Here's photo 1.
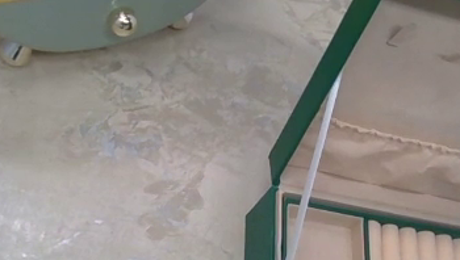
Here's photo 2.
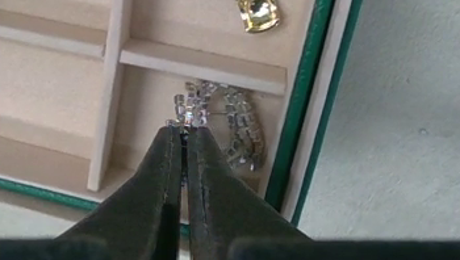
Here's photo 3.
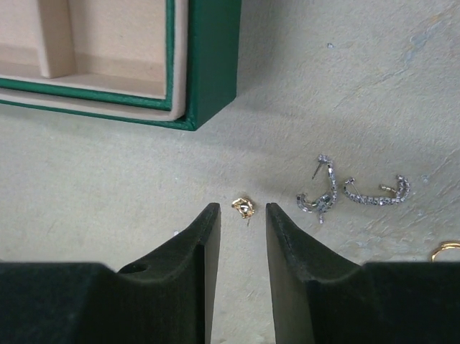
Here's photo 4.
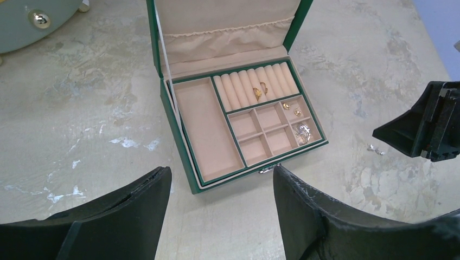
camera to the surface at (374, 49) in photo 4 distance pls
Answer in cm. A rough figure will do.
Around 57 centimetres.
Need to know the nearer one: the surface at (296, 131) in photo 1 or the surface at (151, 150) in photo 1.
The surface at (296, 131) in photo 1, I think.
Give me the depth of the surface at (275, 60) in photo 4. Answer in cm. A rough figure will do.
It's 40 centimetres away.
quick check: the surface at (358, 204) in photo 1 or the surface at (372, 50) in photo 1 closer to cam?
The surface at (372, 50) in photo 1, by the look of it.
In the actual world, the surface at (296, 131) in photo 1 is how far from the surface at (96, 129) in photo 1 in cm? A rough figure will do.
Looks like 17 centimetres.
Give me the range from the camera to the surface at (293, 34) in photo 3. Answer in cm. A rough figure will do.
14 centimetres.
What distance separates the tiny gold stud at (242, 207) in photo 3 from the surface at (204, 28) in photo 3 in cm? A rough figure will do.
They're about 11 centimetres apart.
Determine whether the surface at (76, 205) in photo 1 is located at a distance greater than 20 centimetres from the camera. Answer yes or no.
yes
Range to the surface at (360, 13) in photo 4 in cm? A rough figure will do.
Looks like 60 centimetres.
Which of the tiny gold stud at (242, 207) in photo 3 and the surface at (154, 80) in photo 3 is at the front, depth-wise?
The closer one is the surface at (154, 80) in photo 3.
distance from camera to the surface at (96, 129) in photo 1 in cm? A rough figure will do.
Roughly 46 centimetres from the viewpoint.
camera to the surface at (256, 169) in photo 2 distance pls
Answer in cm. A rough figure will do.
Depth: 16 centimetres.
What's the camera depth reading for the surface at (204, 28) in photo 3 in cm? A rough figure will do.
It's 10 centimetres away.
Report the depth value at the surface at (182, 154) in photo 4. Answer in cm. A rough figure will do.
I'd say 33 centimetres.
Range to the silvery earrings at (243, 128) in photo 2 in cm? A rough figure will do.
Looks like 16 centimetres.
